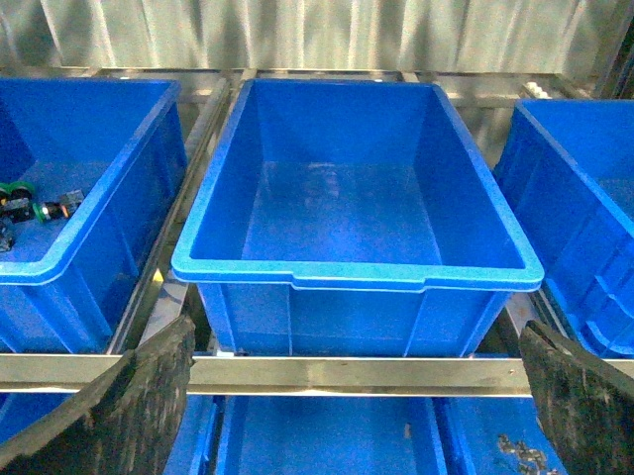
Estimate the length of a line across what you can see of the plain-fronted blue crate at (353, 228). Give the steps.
Real size: about 36.0 cm
Edges: (190, 215), (517, 223)
Size in pixels = sqrt((517 - 190)^2 + (223 - 215)^2) = 327 px
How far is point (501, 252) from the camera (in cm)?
43.5
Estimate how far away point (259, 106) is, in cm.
77.4
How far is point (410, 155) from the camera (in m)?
0.828
